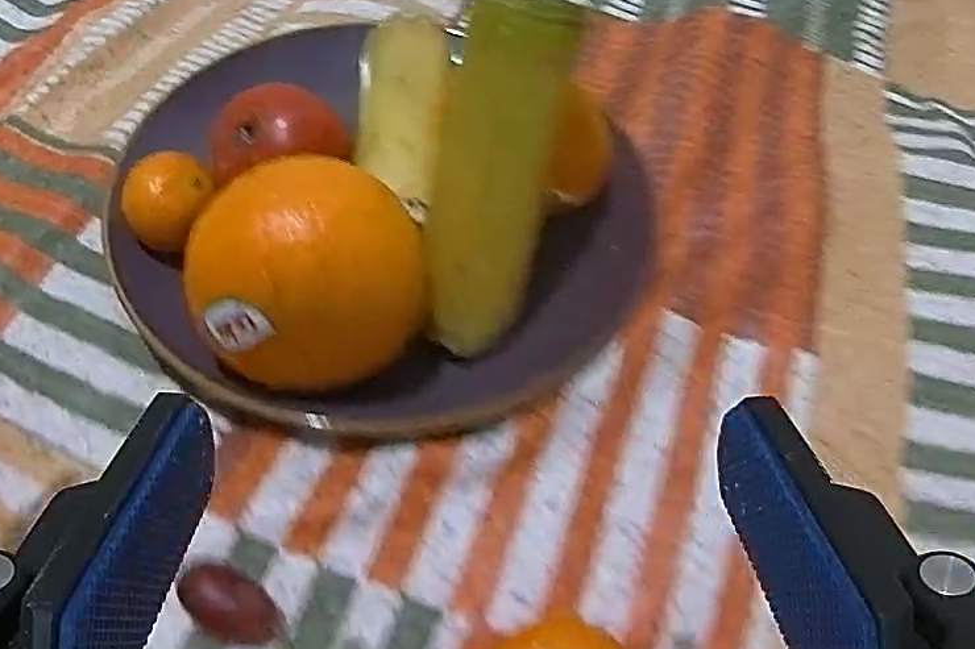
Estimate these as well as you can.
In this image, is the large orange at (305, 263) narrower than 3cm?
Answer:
no
